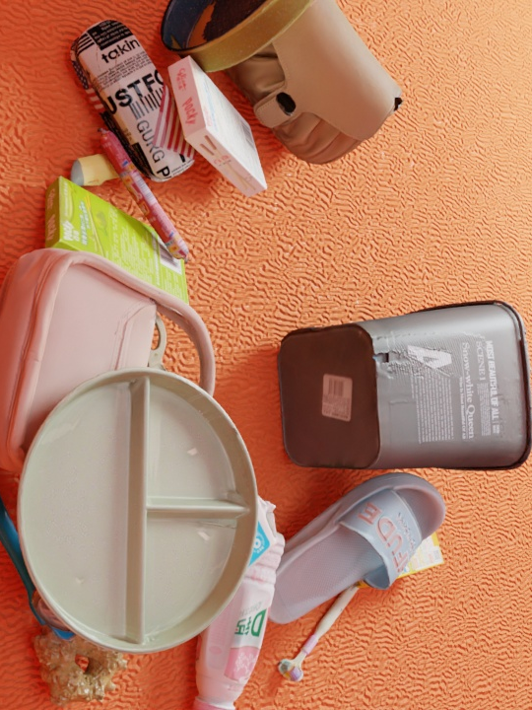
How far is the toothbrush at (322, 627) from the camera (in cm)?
103.9
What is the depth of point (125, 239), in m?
0.849
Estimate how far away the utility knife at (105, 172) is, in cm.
90.9
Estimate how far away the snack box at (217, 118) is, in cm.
92.3
